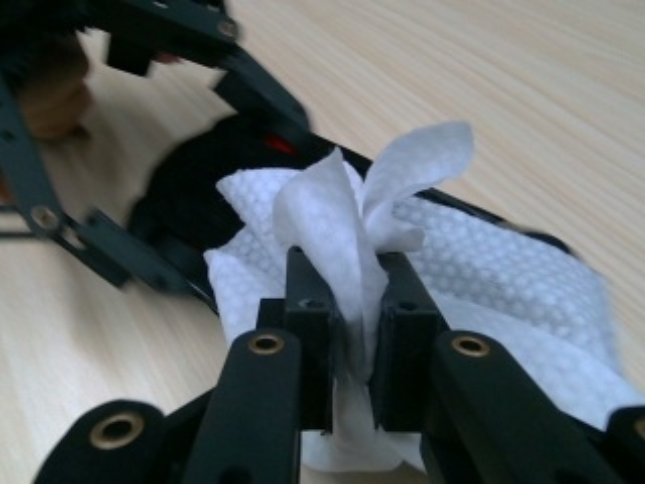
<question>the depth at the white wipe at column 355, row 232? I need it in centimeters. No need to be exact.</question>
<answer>9 cm</answer>
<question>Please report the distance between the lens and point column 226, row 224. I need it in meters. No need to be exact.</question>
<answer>0.14 m</answer>
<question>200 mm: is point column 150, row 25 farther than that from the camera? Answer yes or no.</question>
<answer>no</answer>
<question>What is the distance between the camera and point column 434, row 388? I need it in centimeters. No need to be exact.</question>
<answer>7 cm</answer>
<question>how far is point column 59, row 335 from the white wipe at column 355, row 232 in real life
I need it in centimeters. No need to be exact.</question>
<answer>12 cm</answer>
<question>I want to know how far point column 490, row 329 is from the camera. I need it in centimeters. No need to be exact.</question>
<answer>9 cm</answer>
